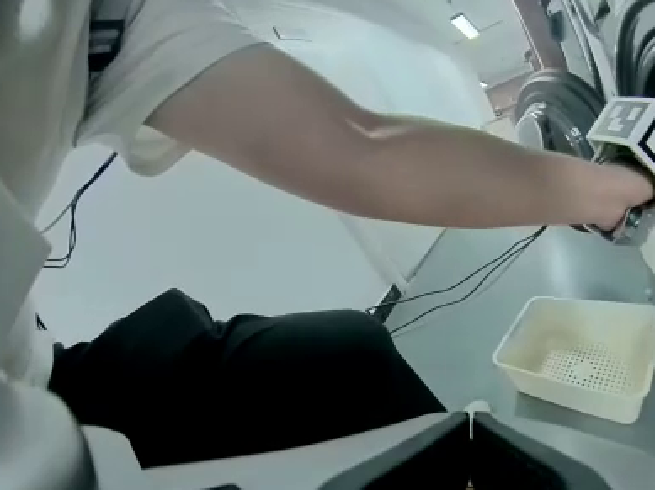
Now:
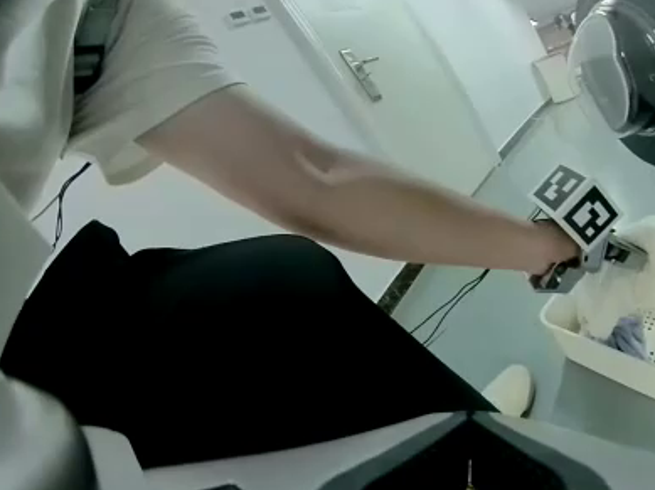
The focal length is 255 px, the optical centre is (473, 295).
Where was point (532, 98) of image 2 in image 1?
hidden
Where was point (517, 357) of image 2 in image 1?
[477, 394]
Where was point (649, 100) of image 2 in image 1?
hidden
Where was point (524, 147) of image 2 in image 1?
hidden
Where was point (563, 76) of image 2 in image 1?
[508, 138]
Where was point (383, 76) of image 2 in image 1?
hidden
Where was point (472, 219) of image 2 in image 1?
moved
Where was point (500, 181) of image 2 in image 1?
[453, 238]
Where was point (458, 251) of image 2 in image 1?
moved
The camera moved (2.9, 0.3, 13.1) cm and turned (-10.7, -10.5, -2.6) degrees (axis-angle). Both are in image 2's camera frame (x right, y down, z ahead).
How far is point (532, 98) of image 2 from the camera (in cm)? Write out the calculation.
Same point in image 1: hidden, so can't triangulate
Depth by eye ≈ 244.1 cm
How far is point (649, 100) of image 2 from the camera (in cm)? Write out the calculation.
Same point in image 1: hidden, so can't triangulate
Depth by eye ≈ 35.0 cm
